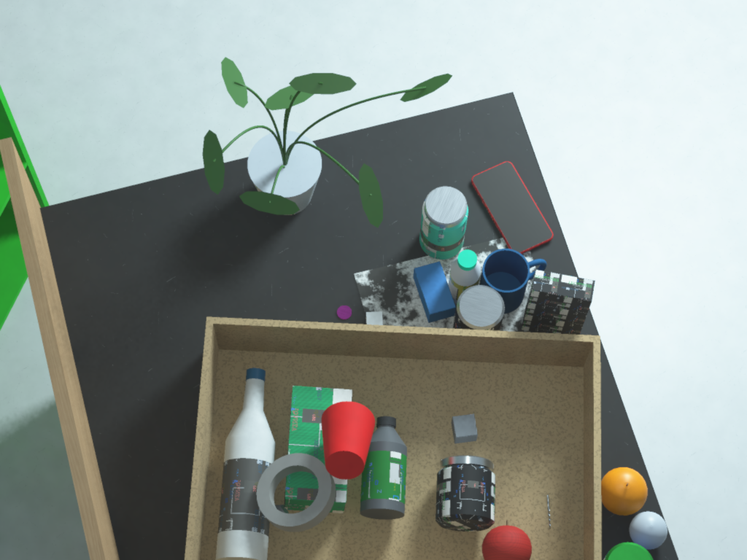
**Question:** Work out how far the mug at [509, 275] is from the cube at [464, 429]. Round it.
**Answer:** 1 foot.

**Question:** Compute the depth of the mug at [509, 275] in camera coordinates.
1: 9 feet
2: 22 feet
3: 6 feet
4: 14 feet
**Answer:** 1: 9 feet

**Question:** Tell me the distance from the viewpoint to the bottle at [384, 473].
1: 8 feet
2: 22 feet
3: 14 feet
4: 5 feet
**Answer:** 1: 8 feet

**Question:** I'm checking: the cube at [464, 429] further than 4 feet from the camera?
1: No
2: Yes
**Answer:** 2: Yes

